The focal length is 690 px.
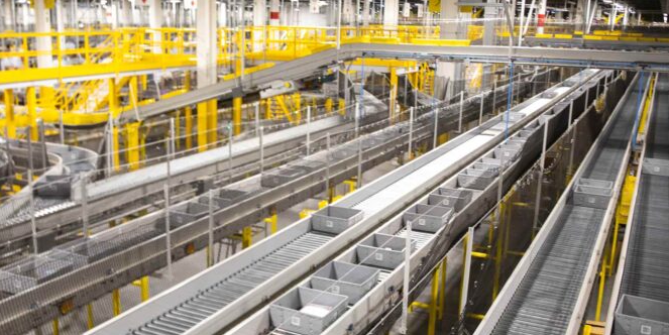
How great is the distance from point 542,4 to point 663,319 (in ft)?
87.2

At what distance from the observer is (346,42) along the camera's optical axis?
60.7ft

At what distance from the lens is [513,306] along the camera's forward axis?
7.24 metres

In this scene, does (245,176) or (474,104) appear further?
(474,104)

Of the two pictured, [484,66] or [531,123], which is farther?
[484,66]

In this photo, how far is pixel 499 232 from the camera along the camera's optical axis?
9.62m

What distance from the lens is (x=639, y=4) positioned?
39856 millimetres

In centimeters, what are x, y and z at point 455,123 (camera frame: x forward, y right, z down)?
(1848, 321, -116)

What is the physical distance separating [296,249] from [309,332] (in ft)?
7.03

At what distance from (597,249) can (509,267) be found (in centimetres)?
268

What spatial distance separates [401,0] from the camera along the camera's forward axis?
4346 centimetres

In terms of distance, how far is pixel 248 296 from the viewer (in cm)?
661

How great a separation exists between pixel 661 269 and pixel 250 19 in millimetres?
40234

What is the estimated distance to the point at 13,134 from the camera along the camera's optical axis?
16.9m

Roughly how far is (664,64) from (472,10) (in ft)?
33.3

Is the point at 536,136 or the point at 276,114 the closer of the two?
the point at 536,136

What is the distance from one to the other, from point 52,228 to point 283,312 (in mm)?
3971

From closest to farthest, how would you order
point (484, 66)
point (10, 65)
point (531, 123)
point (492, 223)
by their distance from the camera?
point (492, 223)
point (531, 123)
point (484, 66)
point (10, 65)

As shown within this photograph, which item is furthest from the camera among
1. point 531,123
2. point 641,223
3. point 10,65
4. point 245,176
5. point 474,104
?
point 10,65

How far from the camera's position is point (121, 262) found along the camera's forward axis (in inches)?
297

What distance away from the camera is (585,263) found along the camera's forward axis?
8.69 m

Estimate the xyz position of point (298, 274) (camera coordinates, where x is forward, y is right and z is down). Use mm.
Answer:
(7542, -404, 1188)

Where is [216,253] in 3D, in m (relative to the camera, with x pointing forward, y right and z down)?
(11.94, -2.08, 1.52)
